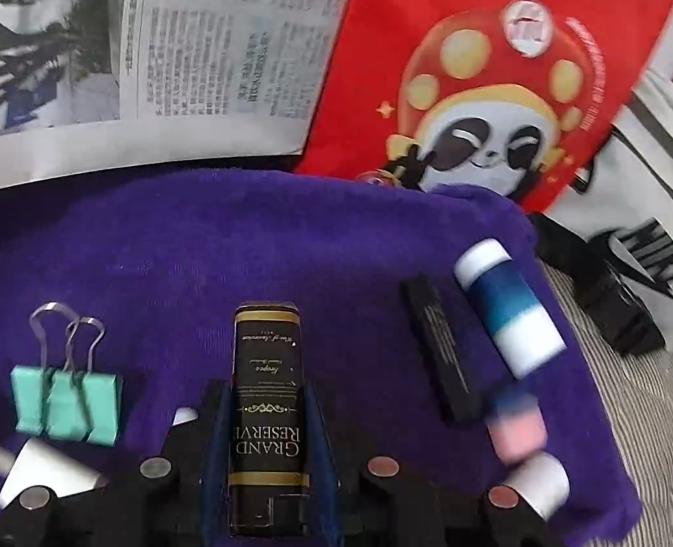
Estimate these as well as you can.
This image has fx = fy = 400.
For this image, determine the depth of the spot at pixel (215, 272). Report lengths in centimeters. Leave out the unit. 18.7
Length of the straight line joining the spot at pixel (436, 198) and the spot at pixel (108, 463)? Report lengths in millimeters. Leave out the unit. 219
